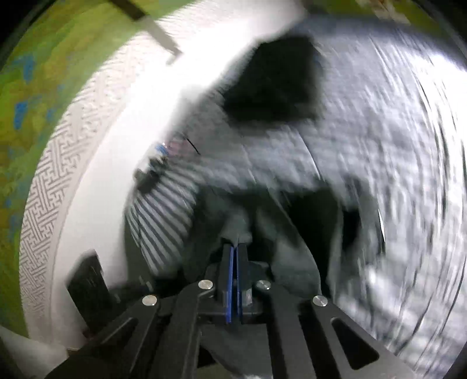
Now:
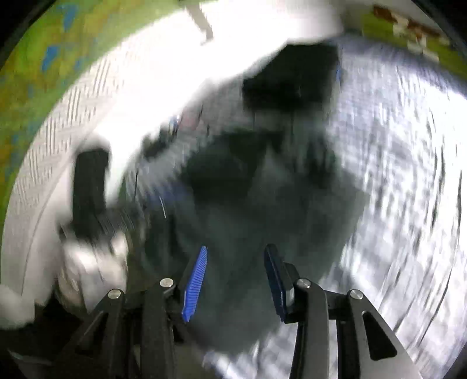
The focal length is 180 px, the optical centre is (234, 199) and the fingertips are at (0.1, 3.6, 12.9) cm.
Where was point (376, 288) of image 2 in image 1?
[396, 292]
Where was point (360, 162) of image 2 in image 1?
[362, 162]
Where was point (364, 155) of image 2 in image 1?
[365, 153]
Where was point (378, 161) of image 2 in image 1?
[380, 157]
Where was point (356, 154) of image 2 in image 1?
[357, 154]
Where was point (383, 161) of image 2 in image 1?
[385, 156]
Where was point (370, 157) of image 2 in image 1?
[371, 154]
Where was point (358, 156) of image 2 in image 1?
[359, 156]
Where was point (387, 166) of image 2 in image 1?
[390, 160]
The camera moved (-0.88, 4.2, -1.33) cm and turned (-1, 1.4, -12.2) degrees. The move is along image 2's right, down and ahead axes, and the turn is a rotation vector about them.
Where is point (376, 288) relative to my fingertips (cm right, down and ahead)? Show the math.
Match in image 1: (396, 292)
Lens distortion: too large to triangulate
Estimated depth ≈ 13.9 cm
Right of the camera ≈ 16.5 cm
Down from the camera ≈ 10.2 cm
From the fingertips = (right, down, depth) − fingertips = (16.5, 10.2, 13.9) − (0.1, 3.6, 12.9) = (16.4, 6.6, 1.0) cm
Would closing now pinch that exact spot? no
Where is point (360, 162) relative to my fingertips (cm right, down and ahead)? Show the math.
Match in image 1: (362, 162)
Lens distortion: too large to triangulate
Estimated depth ≈ 22.9 cm
Right of the camera ≈ 20.1 cm
Down from the camera ≈ -6.0 cm
From the fingertips = (right, down, depth) − fingertips = (20.1, -6.0, 22.9) − (0.1, 3.6, 12.9) = (20.0, -9.6, 10.0) cm
Would closing now pinch that exact spot? no
